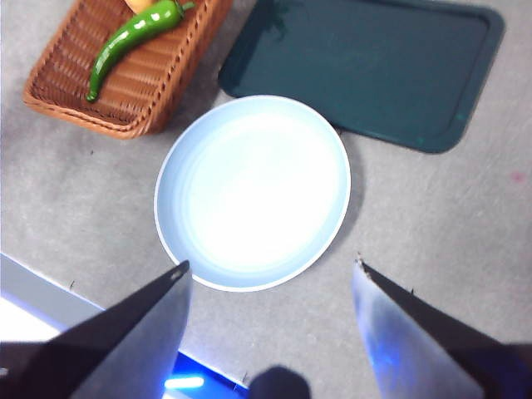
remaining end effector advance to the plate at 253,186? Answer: ~260 mm.
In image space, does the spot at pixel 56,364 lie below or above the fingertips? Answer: Below.
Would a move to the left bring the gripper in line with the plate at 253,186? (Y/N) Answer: Y.
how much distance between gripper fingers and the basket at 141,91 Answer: ~403 mm.
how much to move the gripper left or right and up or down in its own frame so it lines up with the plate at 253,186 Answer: Left: 20 mm, down: 56 mm.
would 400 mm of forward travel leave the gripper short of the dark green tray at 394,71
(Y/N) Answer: N.
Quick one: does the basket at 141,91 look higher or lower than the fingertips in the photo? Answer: Higher.
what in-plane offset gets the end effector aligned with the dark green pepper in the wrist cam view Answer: Left: 134 mm, up: 112 mm.
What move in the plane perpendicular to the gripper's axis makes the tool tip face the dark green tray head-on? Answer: Right: 122 mm, up: 55 mm.
